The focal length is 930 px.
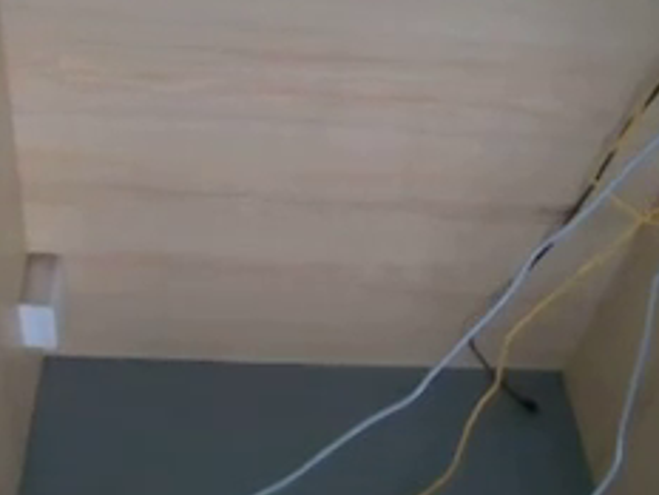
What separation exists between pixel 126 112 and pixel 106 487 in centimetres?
48.0

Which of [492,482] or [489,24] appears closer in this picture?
[489,24]

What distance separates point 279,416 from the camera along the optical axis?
1.270 meters

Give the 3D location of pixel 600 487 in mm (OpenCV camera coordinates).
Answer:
(341, 304, 1251)

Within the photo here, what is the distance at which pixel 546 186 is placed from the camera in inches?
44.23

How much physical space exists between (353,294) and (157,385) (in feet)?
0.954

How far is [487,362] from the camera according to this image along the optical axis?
134.9 centimetres

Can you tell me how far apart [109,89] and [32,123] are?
0.312 feet

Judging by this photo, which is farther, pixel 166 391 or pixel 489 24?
pixel 166 391

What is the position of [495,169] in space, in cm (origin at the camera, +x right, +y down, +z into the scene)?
(18.6, -8.8, 109.7)

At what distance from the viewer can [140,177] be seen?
3.469 feet

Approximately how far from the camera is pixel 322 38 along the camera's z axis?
0.945 metres

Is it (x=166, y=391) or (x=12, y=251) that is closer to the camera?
(x=12, y=251)

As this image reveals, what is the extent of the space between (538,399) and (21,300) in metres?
0.704

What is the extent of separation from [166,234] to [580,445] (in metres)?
0.617

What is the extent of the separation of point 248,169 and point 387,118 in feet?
0.537

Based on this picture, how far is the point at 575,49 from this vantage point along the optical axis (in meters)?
0.983

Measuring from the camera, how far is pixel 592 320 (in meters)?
1.297

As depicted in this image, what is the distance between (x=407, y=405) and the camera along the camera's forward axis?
1.300 meters

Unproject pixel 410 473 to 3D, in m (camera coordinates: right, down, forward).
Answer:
(0.102, 0.289, 1.245)

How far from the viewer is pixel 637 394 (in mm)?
1181
